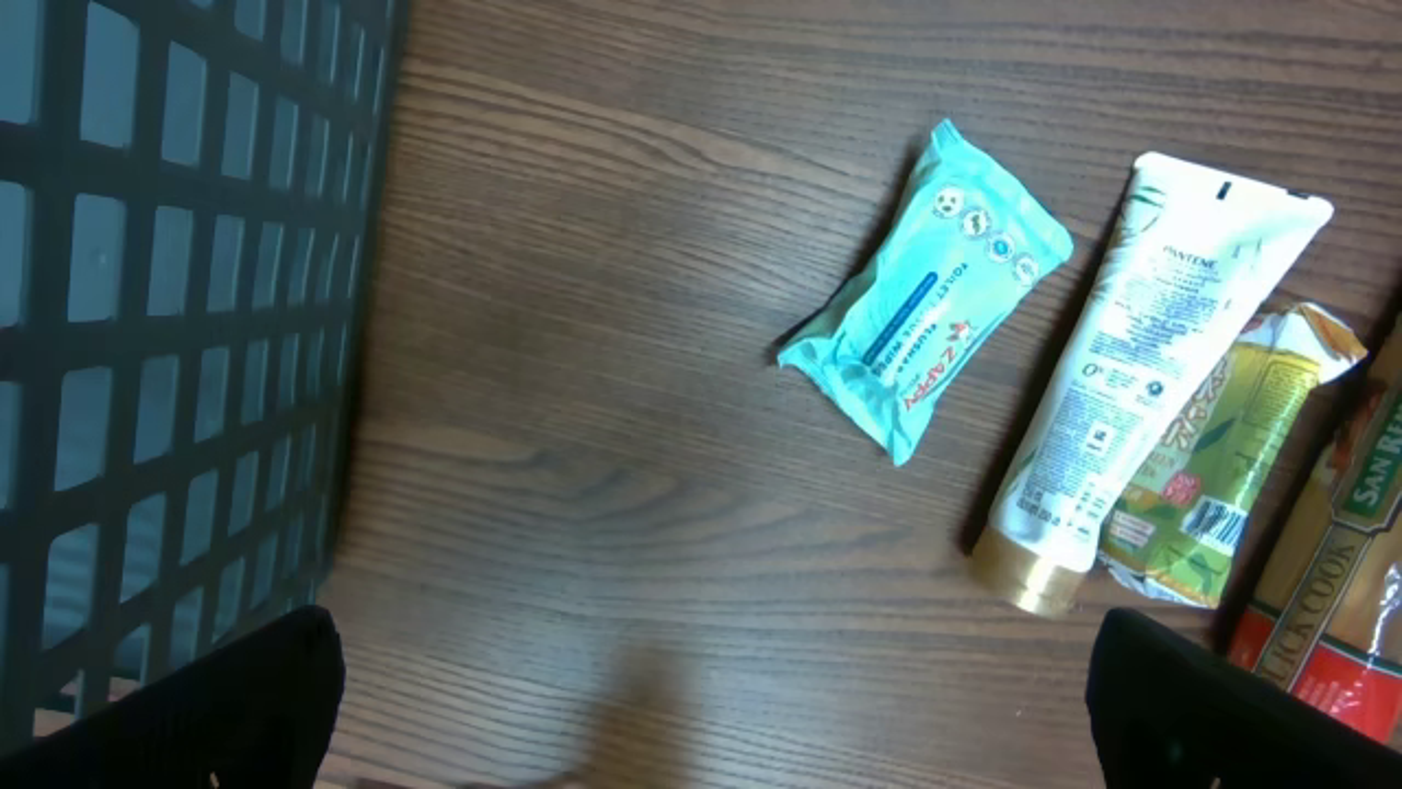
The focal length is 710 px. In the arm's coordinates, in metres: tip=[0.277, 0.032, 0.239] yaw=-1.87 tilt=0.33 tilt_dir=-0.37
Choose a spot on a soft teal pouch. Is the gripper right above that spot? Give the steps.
Soft teal pouch: pixel (883, 349)
Where the gripper would land: (689, 400)
Error right in the image ≈ 0.085 m
Error up in the image ≈ 0.027 m
Image right, in the arm's axes = (cos(yaw), sin(yaw)) = (cos(-1.87), sin(-1.87)) = (-0.295, -0.956)
Image up, in the arm's axes = (-sin(yaw), cos(yaw)) = (0.956, -0.295)
Move = error right × image right + error up × image up = 0.085 × (-0.295, -0.956) + 0.027 × (0.956, -0.295) = (0.001, -0.089) m
Goal = tip + move = (0.277, 0.032) + (0.001, -0.089) = (0.278, -0.057) m
Length of the move = √(0.001² + (-0.089)²) = 0.089 m
Lined up (within 0.02 m)? 0.089 ≥ 0.02, so no
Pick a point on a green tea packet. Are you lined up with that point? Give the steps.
Green tea packet: pixel (1175, 524)
Where the gripper would land: (689, 400)
Error right in the image ≈ 0.209 m
Error up in the image ≈ -0.046 m
Image right, in the arm's axes = (cos(yaw), sin(yaw)) = (cos(-1.87), sin(-1.87)) = (-0.295, -0.956)
Image up, in the arm's axes = (-sin(yaw), cos(yaw)) = (0.956, -0.295)
Move = error right × image right + error up × image up = 0.209 × (-0.295, -0.956) + (-0.046) × (0.956, -0.295) = (-0.106, -0.186) m
Goal = tip + move = (0.277, 0.032) + (-0.106, -0.186) = (0.171, -0.154) m
Length of the move = √((-0.106)² + (-0.186)²) = 0.214 m
Lined up (within 0.02 m)? 0.214 ≥ 0.02, so no
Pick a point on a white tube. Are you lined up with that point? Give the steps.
White tube: pixel (1214, 231)
Where the gripper would land: (689, 400)
Error right in the image ≈ 0.230 m
Error up in the image ≈ 0.080 m
Image right, in the arm's axes = (cos(yaw), sin(yaw)) = (cos(-1.87), sin(-1.87)) = (-0.295, -0.956)
Image up, in the arm's axes = (-sin(yaw), cos(yaw)) = (0.956, -0.295)
Move = error right × image right + error up × image up = 0.230 × (-0.295, -0.956) + 0.080 × (0.956, -0.295) = (0.009, -0.243) m
Goal = tip + move = (0.277, 0.032) + (0.009, -0.243) = (0.286, -0.211) m
Length of the move = √(0.009² + (-0.243)²) = 0.243 m
Lined up (within 0.02 m)? 0.243 ≥ 0.02, so no
